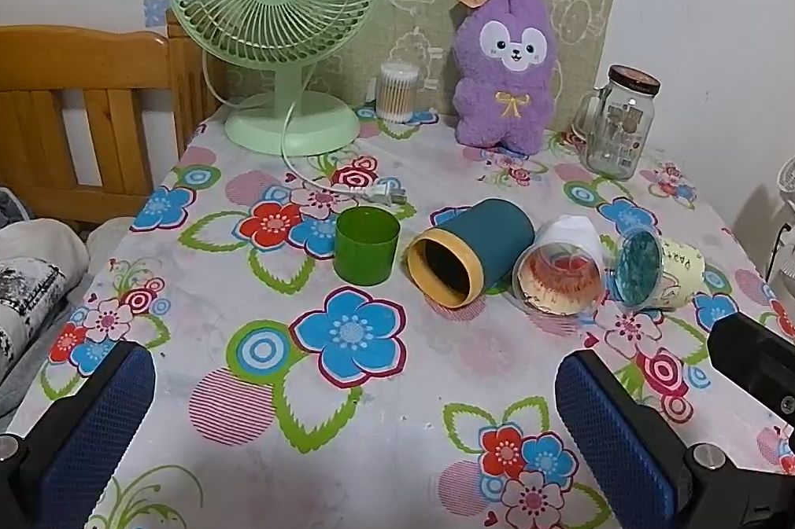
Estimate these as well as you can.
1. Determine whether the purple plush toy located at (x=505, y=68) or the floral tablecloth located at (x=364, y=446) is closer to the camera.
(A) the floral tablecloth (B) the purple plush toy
A
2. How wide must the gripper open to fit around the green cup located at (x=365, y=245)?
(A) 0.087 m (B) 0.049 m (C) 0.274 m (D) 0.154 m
B
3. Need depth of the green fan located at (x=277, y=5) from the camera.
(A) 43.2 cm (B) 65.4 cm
A
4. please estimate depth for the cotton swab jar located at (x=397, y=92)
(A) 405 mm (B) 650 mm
B
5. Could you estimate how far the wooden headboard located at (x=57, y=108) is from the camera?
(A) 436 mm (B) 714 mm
B
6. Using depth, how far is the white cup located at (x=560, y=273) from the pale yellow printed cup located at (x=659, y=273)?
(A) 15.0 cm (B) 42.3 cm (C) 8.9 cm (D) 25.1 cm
C
